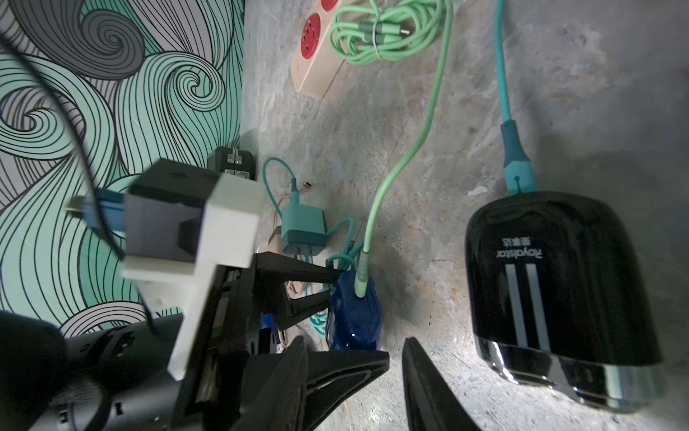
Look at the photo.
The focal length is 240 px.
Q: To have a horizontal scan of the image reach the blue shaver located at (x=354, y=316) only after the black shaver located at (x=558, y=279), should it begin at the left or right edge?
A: Right.
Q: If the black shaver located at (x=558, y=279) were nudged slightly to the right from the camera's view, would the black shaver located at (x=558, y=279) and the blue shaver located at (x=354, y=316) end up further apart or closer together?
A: Further apart.
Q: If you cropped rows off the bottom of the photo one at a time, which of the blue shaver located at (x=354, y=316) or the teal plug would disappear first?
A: The blue shaver.
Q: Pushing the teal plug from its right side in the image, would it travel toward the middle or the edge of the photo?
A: The middle.
